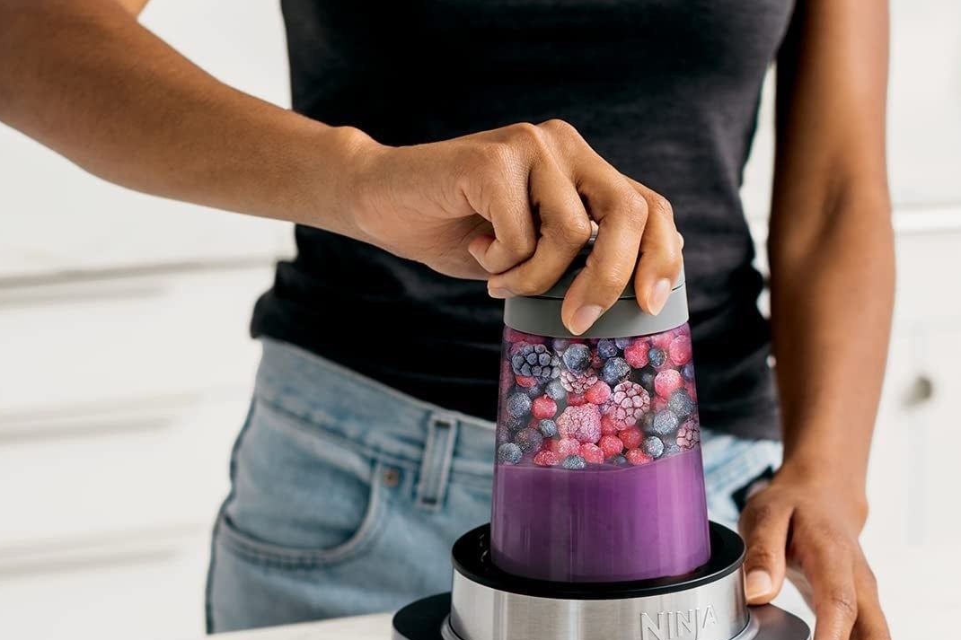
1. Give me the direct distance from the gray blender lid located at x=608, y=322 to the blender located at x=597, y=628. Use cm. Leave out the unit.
14.4
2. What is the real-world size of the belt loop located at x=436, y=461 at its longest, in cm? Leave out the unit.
5.6
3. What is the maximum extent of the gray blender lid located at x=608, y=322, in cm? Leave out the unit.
8.6
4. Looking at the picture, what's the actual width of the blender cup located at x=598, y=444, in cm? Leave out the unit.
9.5
